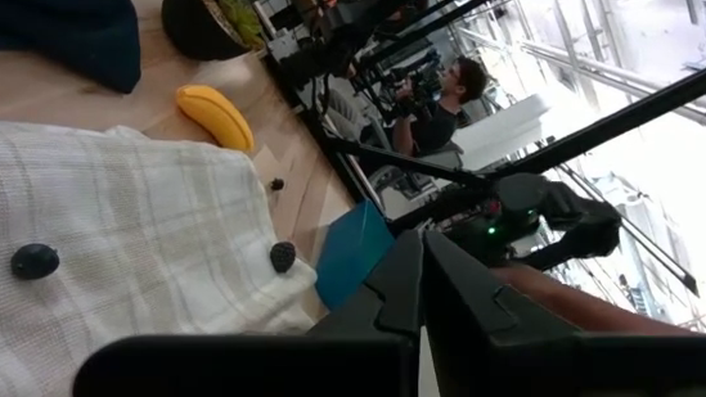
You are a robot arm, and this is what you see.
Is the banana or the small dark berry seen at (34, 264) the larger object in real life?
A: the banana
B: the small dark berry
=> A: the banana
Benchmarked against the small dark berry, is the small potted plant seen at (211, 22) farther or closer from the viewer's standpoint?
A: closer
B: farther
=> B: farther
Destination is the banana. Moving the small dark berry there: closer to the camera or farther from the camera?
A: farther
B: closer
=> A: farther
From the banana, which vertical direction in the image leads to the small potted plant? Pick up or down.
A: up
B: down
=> A: up
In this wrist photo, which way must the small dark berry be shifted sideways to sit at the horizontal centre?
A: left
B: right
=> B: right
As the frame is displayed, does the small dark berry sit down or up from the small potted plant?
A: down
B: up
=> A: down
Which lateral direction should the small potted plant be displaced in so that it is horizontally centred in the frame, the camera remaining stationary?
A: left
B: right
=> B: right
